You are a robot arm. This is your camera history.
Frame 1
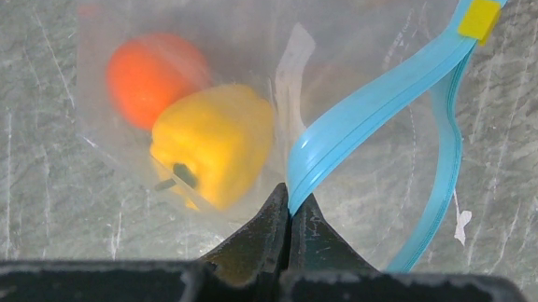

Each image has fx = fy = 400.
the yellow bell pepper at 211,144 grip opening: 8 cm.
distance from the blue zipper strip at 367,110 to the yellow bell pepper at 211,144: 16 cm.
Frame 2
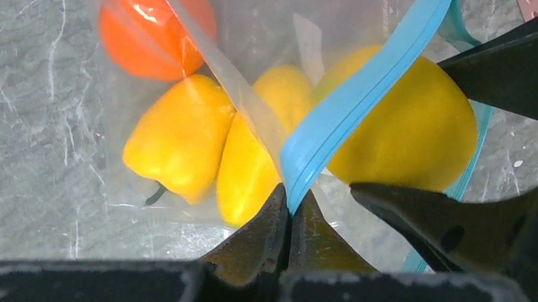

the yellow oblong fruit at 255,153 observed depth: 27 cm.
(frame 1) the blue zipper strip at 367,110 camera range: 12 cm.
